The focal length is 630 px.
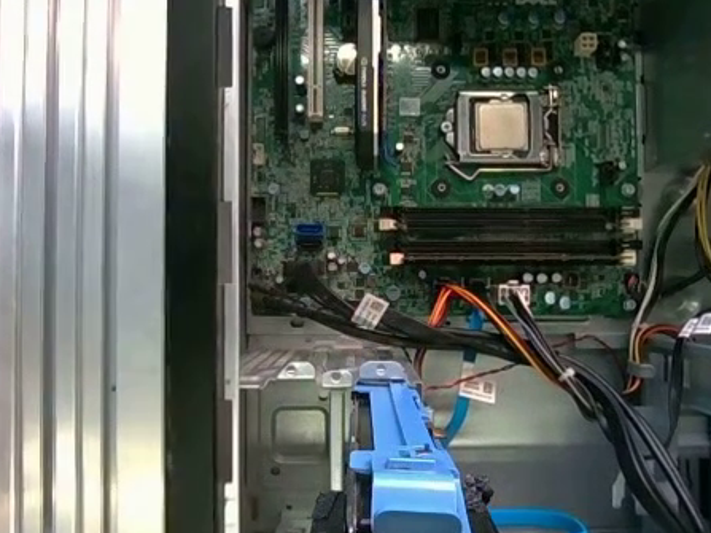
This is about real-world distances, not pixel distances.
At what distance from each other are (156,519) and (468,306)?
0.24 meters

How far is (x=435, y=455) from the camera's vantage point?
14.0cm

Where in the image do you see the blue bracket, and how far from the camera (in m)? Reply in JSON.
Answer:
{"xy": [404, 479], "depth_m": 0.122}

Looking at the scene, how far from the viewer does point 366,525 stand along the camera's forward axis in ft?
0.40

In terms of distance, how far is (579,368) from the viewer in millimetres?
344

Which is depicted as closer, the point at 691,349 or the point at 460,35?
the point at 691,349

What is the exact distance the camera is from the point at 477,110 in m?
0.39

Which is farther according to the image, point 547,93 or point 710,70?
point 547,93

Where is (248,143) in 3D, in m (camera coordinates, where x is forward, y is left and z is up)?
(0.389, 0.065, 0.075)

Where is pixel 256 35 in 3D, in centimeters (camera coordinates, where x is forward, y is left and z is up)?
(39.4, 6.1, 14.4)

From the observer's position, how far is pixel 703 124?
0.33 metres

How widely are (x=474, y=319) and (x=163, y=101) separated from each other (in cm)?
20.4

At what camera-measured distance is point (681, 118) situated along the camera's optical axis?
35.7 cm

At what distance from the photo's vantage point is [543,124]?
390mm

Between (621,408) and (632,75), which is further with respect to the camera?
(632,75)

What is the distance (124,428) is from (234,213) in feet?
0.76

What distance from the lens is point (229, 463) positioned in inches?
9.45

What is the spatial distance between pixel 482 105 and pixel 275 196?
140 mm
